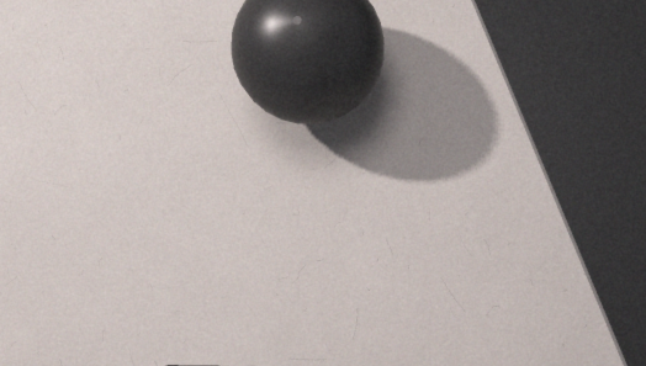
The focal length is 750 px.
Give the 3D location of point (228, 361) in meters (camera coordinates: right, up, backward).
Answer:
(-0.043, -0.081, -0.345)

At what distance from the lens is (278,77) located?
11.89 inches

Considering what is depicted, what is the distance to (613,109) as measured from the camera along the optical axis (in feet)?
3.403

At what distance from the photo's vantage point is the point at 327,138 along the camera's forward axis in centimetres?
35.6

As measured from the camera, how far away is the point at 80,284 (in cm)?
35.8

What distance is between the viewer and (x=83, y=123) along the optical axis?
370 millimetres

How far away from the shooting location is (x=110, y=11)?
14.88 inches

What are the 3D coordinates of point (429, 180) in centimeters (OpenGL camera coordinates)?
(5.0, 0.1, -34.7)

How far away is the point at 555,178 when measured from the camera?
1.032 meters

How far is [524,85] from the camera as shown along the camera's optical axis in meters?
1.056
